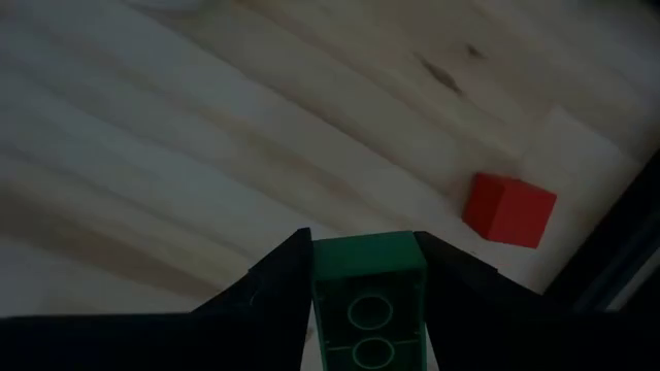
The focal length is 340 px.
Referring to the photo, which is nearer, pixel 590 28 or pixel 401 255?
pixel 401 255

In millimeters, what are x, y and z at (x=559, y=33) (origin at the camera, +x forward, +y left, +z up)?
(174, -119, 81)

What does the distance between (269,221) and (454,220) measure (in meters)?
0.108

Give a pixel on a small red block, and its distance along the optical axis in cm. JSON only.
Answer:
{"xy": [508, 209], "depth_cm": 16.6}

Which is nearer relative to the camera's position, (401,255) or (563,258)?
(401,255)

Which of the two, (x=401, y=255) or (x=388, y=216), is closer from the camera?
(x=401, y=255)

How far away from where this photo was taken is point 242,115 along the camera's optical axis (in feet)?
0.572

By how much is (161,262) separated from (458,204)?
0.577 feet

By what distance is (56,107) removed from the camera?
167mm

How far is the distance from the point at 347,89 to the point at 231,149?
69mm

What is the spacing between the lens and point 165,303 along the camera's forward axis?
0.653ft

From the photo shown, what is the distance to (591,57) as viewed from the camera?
178mm

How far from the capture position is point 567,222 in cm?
20.3

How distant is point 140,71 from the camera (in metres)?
0.165

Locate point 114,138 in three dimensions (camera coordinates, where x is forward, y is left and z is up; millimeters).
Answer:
(173, 114, 25)

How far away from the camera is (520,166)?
191 mm

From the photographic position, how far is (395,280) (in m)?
0.092

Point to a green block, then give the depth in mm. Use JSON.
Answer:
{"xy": [368, 299], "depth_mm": 96}
